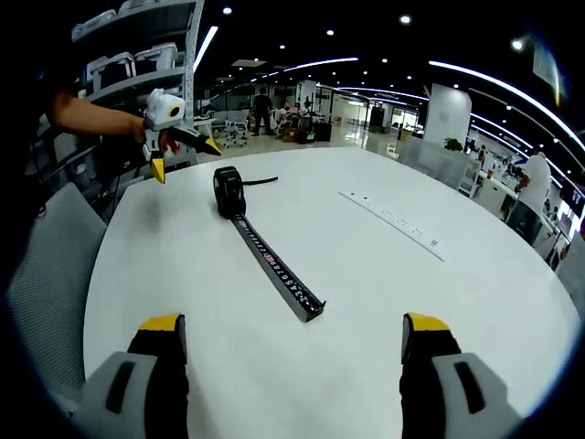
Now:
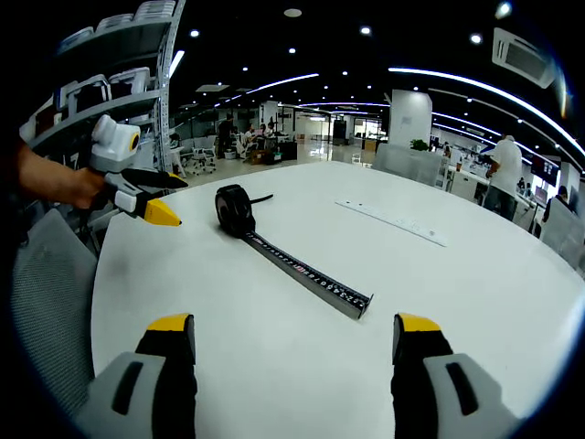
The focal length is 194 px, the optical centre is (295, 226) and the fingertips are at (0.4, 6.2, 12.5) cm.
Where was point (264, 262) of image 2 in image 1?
[244, 247]
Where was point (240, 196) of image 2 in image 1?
[232, 179]
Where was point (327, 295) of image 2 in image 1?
[284, 291]
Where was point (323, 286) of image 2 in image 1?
[282, 280]
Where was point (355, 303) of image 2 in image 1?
[307, 305]
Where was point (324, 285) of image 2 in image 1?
[284, 280]
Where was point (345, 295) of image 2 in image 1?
[300, 295]
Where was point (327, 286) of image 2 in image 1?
[287, 281]
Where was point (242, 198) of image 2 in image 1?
[234, 180]
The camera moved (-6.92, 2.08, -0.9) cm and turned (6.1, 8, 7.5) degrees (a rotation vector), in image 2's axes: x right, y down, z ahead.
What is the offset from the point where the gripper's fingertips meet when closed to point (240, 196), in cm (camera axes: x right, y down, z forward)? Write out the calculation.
Match in image 1: (232, 179)
Lens distortion: small
Without the rotation = (232, 179) rotated by (-6.1, -8, -7.5) degrees = (197, 209)
Parallax in x = 197 - 240 = -43 px
Pixels from centre = 197 - 295 = -98 px
Depth = (focal length · move right - pixels from centre · move ahead) / parallax = (194 · (-6.92) - (-98) · (-0.9)) / (-43) = (-1342.48 - 88.2) / (-43) = -1430.68 / (-43) = 33.3 cm
Right of the camera ≈ -9.8 cm
Down from the camera ≈ -5.5 cm
Offset = (right, down, depth) - fingertips = (-9.8, -5.5, 33.3) - (0.4, 6.2, 12.5) = (-10.2, -11.7, 20.8) cm
Between the fingers? no
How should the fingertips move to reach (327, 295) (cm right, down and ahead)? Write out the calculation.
Match in image 1: (284, 291)
Lens distortion: small
Without the rotation = (284, 291) rotated by (-6.1, -8, -7.5) degrees = (266, 319)
Parallax in x = 266 - 327 = -61 px
Pixels from centre = 266 - 295 = -29 px
Depth = (focal length · move right - pixels from centre · move ahead) / parallax = (194 · (-6.92) - (-29) · (-0.9)) / (-61) = (-1342.48 - 26.1) / (-61) = -1368.58 / (-61) = 22.4 cm
Right of the camera ≈ 3.9 cm
Down from the camera ≈ 8.5 cm
Offset = (right, down, depth) - fingertips = (3.9, 8.5, 22.4) - (0.4, 6.2, 12.5) = (3.5, 2.3, 9.9) cm
Between the fingers? no
